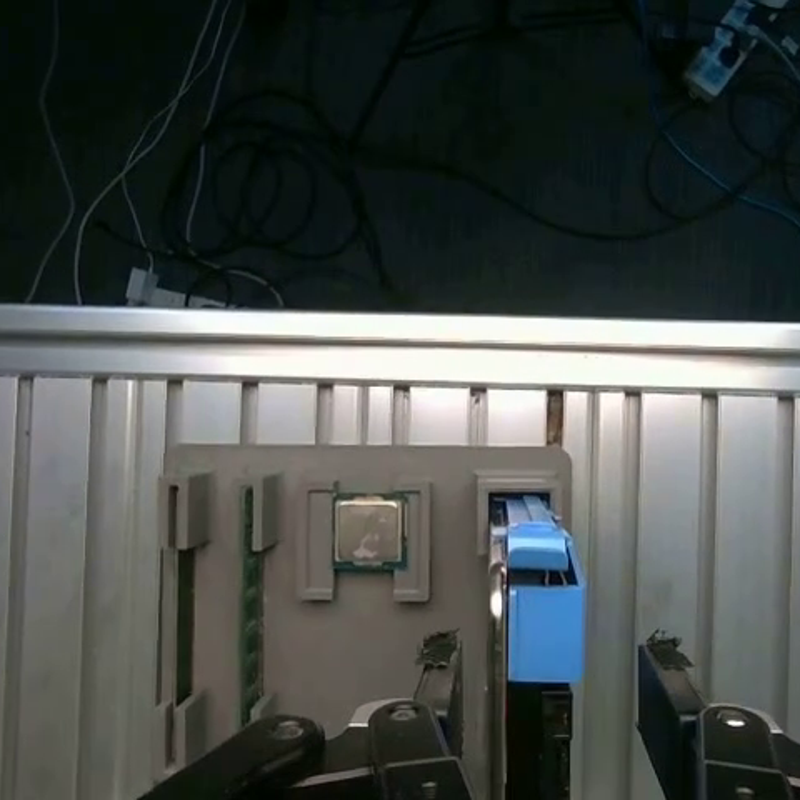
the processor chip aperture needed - 1.3 inches
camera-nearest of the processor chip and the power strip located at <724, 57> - the processor chip
